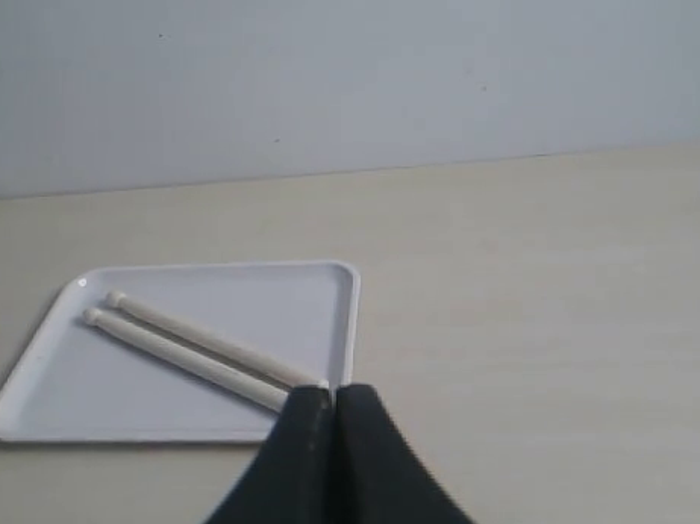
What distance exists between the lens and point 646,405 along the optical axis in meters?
0.49

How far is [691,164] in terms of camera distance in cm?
70.5

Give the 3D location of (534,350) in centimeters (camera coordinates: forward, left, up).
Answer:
(53.8, -13.0, -6.3)

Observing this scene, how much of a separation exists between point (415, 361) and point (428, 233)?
15.6 centimetres

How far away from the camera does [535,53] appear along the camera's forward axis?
26.49 inches

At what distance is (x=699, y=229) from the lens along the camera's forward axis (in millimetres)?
629

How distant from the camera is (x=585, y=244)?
628 millimetres

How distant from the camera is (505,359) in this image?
0.54 m

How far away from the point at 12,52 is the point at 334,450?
2.279 ft

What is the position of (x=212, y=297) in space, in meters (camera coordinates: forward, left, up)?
(0.622, 0.115, -0.030)

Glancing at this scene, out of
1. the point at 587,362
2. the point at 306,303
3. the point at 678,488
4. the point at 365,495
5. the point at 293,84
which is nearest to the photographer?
the point at 365,495

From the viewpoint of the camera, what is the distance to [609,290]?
22.83 inches

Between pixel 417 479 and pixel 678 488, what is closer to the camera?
pixel 417 479

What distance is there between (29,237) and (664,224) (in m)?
0.58

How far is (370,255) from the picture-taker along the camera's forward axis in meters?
0.65

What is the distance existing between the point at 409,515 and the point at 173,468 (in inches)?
17.29

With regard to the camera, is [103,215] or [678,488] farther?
[103,215]

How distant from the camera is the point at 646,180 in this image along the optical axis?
0.69m

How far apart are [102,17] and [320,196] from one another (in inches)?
10.10

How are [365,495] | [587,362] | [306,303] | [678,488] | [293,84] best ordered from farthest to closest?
[293,84]
[306,303]
[587,362]
[678,488]
[365,495]

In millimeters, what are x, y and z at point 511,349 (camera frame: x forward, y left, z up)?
(542, -115, -62)

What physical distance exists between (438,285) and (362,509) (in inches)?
20.77

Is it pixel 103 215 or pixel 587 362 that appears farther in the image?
pixel 103 215
